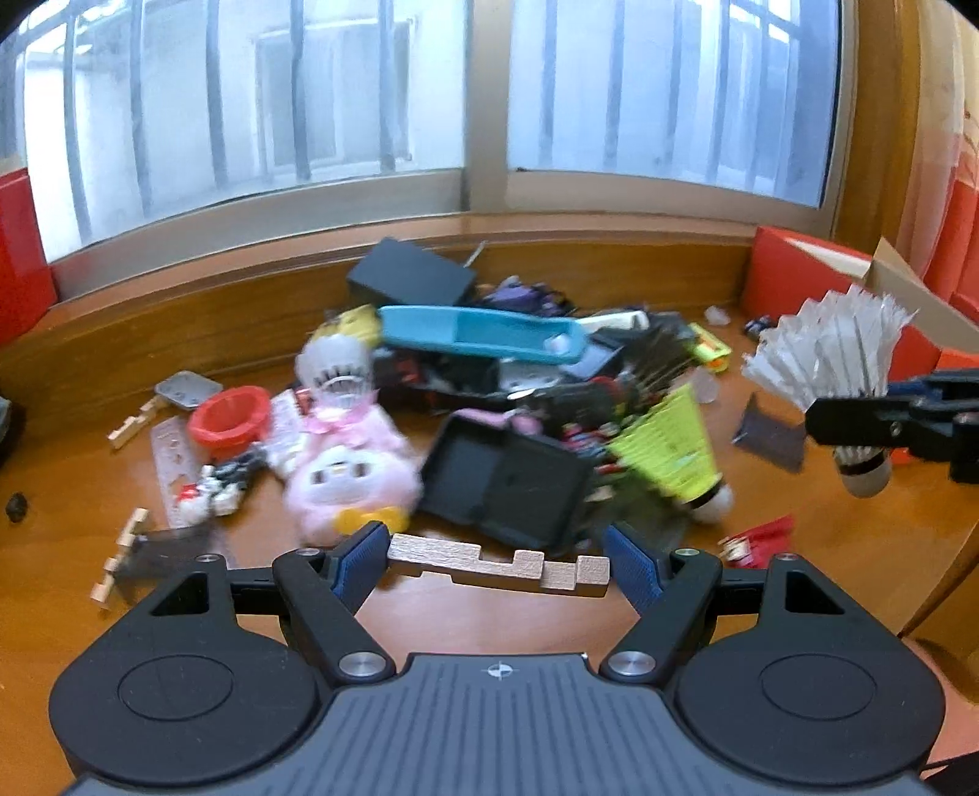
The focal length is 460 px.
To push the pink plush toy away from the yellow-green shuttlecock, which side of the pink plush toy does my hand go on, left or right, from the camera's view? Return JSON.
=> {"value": "right"}
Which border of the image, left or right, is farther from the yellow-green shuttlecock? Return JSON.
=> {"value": "left"}
